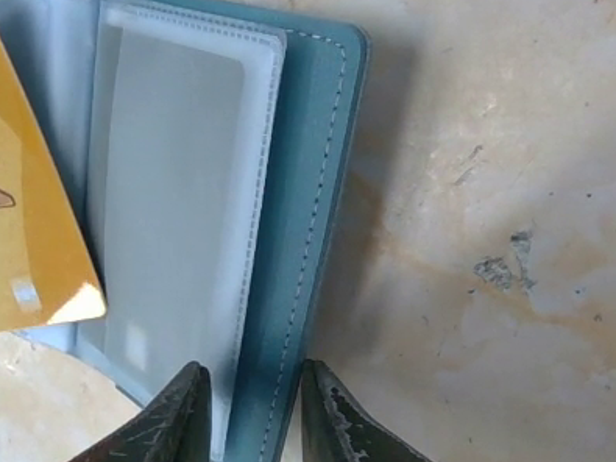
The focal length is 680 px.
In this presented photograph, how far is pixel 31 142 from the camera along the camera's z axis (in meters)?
0.17

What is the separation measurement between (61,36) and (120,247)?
53 millimetres

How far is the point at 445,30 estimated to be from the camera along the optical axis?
132 mm

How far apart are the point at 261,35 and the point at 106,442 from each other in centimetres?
7.9

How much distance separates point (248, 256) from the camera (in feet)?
0.46

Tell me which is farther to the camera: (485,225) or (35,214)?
(35,214)

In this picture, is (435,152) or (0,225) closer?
(435,152)

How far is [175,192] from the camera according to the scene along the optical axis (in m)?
0.15

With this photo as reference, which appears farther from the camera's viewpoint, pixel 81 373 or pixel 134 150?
pixel 81 373

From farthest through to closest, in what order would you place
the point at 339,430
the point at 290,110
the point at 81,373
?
the point at 81,373 > the point at 290,110 > the point at 339,430

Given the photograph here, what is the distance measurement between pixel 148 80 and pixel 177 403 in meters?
0.08

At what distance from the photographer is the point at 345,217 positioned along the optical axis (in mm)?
148

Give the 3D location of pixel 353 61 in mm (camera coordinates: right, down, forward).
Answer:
(8, -30, 124)

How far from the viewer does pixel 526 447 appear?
0.455 ft

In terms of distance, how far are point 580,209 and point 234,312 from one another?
0.235ft

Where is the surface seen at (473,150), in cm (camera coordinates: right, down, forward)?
(3.2, -1.5, 13.4)

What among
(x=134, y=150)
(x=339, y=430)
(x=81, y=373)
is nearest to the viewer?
(x=339, y=430)

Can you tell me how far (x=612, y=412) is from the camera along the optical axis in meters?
0.13

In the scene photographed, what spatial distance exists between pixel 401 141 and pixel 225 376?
0.210ft

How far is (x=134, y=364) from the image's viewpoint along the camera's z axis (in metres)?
0.17

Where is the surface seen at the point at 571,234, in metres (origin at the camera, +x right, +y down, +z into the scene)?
(0.049, 0.001, 0.128)

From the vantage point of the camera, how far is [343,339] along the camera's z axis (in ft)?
0.51
